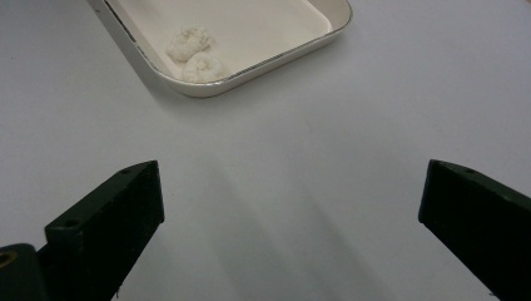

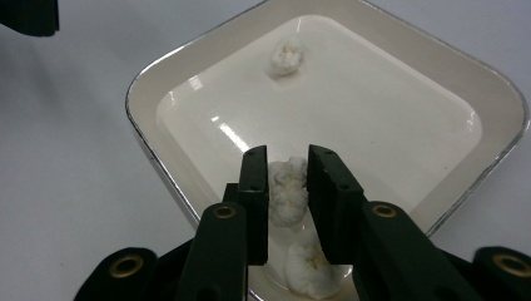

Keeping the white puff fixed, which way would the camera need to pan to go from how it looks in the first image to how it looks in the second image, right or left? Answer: Left.
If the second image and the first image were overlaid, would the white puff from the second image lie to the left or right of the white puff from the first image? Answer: Right.
